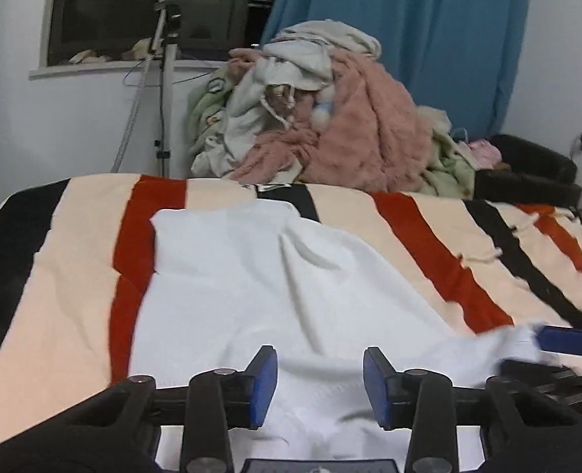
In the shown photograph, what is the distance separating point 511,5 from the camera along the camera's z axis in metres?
1.608

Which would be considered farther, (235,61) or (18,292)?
(235,61)

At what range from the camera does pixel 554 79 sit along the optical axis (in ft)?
4.977

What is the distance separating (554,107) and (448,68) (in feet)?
1.953

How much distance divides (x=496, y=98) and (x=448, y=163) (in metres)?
0.989

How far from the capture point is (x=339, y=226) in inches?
20.84

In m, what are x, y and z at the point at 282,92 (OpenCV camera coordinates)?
(-0.032, -0.447, 1.136)

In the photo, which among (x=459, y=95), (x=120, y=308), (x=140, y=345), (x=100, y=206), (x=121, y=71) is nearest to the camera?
(x=140, y=345)

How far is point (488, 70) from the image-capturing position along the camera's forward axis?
1.753 m

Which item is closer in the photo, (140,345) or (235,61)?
(140,345)

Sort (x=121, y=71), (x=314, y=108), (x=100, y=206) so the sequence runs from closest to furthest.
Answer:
1. (x=100, y=206)
2. (x=314, y=108)
3. (x=121, y=71)

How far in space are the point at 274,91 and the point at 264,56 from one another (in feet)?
0.627

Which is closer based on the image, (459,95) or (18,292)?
(18,292)

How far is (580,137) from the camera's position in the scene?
4.627ft

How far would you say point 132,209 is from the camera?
1.733 ft

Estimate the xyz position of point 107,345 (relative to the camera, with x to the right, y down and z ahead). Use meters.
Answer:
(-0.161, 0.091, 0.298)

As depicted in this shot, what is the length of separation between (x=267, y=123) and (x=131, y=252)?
2.789ft

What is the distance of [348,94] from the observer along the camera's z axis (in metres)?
1.112

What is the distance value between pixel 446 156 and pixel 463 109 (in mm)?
756

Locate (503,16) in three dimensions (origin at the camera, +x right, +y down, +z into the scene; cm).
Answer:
(113.1, -124.5, 163.0)

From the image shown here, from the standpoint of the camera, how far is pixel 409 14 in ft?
5.111

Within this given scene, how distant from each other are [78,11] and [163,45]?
25.57 inches

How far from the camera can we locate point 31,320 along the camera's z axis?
0.986ft
